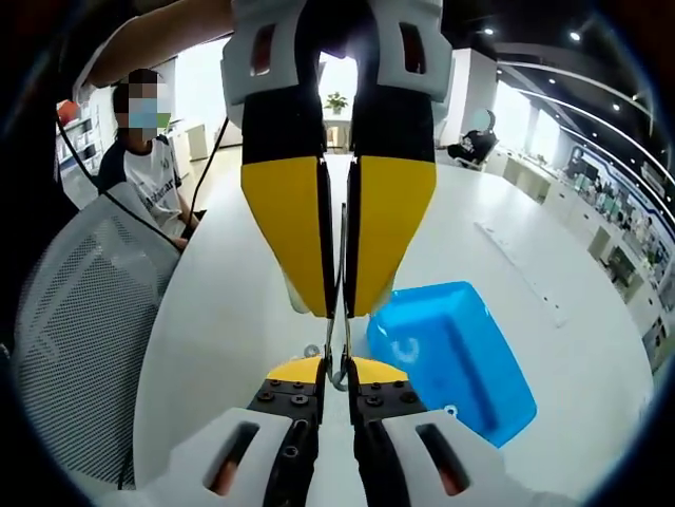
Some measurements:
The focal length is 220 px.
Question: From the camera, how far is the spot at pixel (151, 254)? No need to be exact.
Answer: 9in

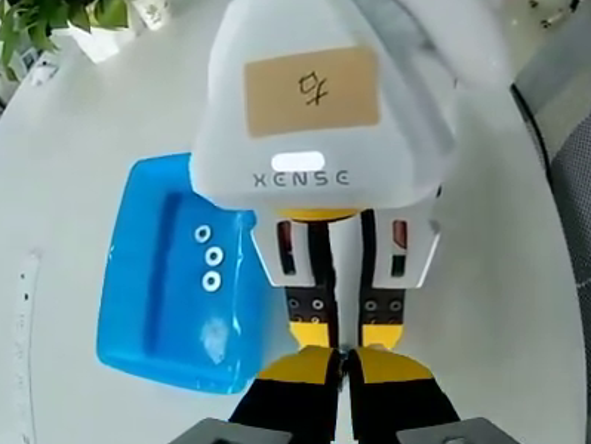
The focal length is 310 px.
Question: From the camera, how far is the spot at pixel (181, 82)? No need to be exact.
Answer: 14in

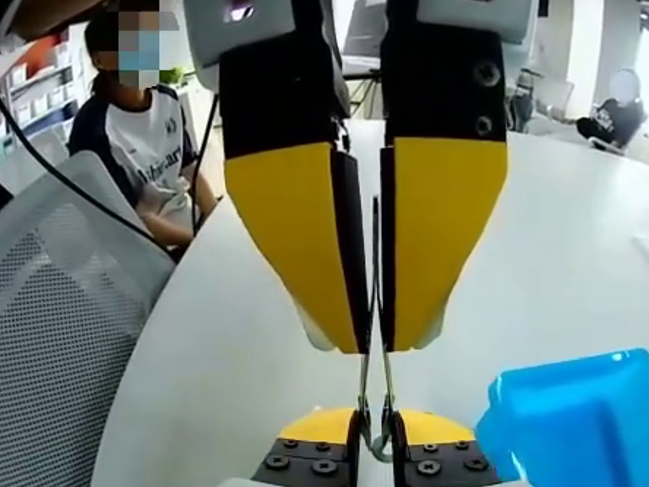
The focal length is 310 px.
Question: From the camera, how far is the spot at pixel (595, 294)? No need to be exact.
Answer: 8in

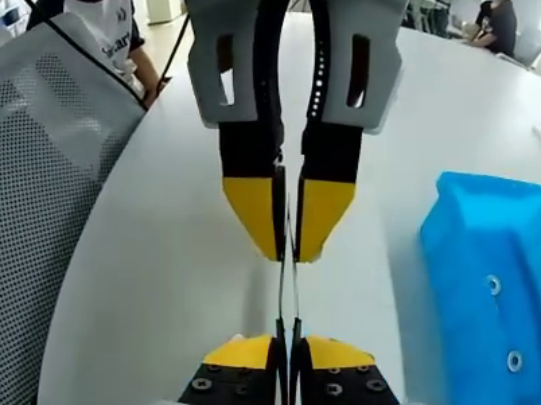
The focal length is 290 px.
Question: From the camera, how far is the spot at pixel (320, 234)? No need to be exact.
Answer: 5in

